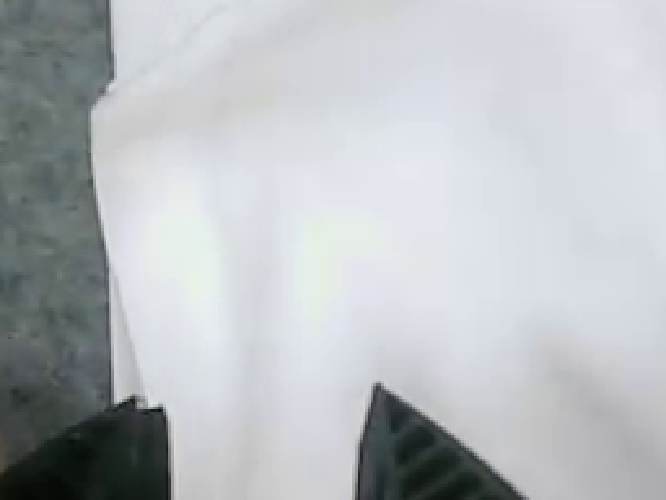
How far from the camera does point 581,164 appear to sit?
16.4 centimetres

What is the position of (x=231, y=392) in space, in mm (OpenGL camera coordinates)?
(-15, -21, -173)

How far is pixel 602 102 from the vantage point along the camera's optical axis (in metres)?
0.160

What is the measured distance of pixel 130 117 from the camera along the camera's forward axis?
0.154 meters

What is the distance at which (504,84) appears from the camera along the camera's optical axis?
15.9 centimetres

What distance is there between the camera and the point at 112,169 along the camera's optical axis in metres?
0.157

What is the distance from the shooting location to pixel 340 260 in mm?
168

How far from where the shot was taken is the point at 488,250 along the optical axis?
168 millimetres

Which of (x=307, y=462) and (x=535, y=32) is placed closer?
(x=535, y=32)

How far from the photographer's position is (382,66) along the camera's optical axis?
0.515 ft

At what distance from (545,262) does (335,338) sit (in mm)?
32

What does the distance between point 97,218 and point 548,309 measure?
66 mm

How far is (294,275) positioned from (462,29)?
41mm

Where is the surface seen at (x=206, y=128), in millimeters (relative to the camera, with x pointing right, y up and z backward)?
(-17, 16, -158)

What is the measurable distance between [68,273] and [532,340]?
69mm

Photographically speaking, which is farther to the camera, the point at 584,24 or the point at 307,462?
the point at 307,462

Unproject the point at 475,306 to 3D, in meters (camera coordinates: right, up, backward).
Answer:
(0.020, -0.008, -0.171)

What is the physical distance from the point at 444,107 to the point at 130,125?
4.2 centimetres

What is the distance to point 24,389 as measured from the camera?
0.595 feet

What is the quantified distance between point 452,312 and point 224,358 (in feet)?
0.111
